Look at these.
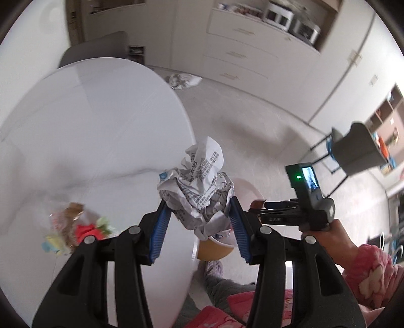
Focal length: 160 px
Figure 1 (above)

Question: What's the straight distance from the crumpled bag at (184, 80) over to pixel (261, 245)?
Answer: Around 1.786 m.

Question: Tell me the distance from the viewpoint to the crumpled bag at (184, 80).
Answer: Around 1.551 m.

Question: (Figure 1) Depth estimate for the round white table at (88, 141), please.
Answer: Around 0.309 m.

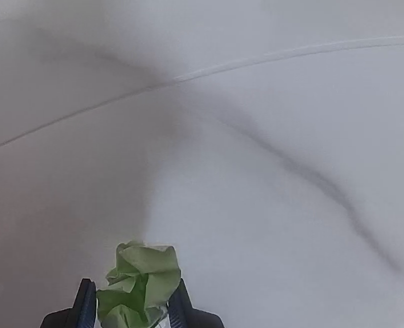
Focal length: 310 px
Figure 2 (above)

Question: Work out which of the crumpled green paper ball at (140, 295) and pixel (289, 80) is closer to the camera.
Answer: The crumpled green paper ball at (140, 295).

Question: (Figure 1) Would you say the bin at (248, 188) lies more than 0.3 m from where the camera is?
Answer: Yes.

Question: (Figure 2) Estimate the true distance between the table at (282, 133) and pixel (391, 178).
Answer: Around 0.079 m.

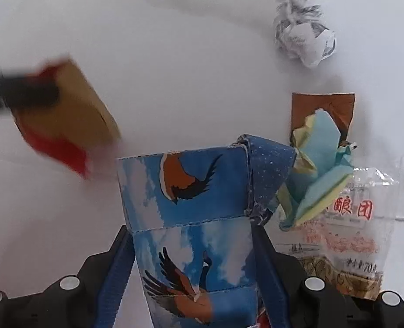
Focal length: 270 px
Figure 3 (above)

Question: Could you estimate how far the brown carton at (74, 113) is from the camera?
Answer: Around 0.179 m.

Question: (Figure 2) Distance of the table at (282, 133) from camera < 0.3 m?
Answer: Yes.

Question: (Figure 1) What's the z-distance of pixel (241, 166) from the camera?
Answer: Around 1.236 m.

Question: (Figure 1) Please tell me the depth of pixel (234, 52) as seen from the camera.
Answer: Around 1.318 m.

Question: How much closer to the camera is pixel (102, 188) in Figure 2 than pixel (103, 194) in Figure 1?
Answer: 0.089 m.

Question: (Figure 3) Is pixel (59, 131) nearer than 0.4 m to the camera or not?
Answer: Yes.

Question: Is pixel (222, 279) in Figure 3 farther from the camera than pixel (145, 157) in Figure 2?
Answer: No.

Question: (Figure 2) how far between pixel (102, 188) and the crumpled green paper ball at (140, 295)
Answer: Around 0.094 m.

